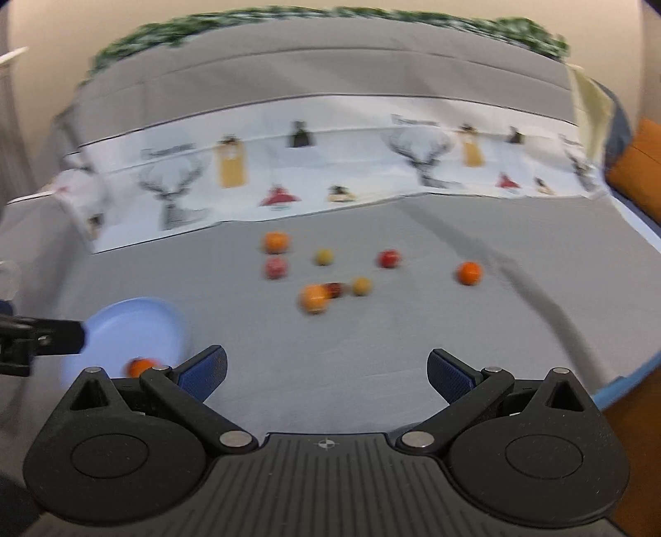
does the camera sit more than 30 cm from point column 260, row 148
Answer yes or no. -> Yes
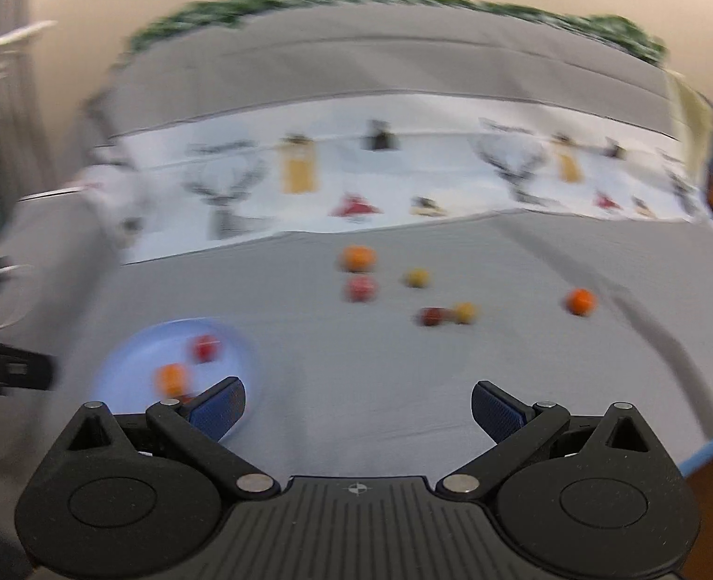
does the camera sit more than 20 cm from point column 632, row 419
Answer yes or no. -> No
